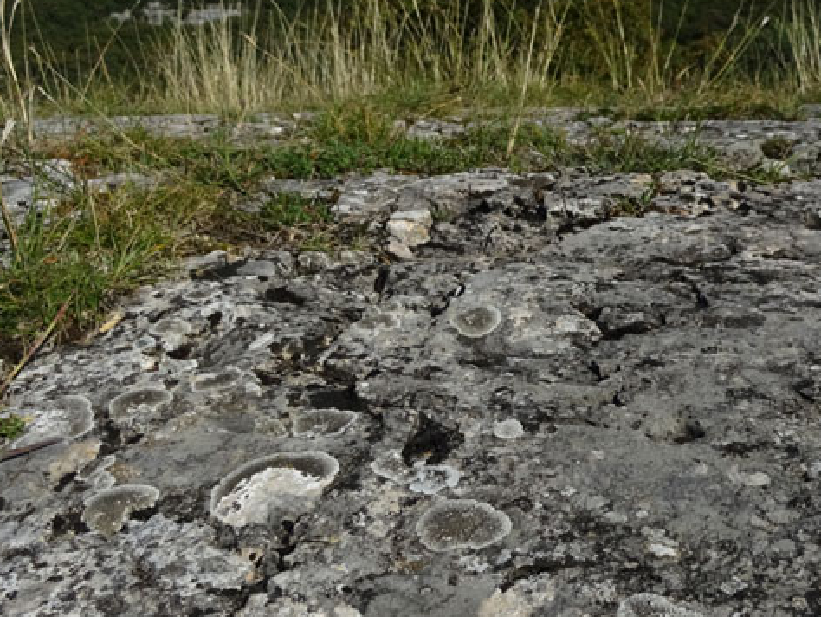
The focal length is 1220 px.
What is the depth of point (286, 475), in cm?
78.2
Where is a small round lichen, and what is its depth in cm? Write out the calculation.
Location: (272, 489)
Edges: (210, 512), (338, 465)
Size in the image = sqrt((338 - 210)^2 + (512 - 465)^2) = 136 px
True size ≈ 8.6 cm
Distance = focal length * true size / size in the image = 1220 * 8.6 / 136 = 77.1 cm
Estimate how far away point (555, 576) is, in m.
0.679
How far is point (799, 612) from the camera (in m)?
0.637
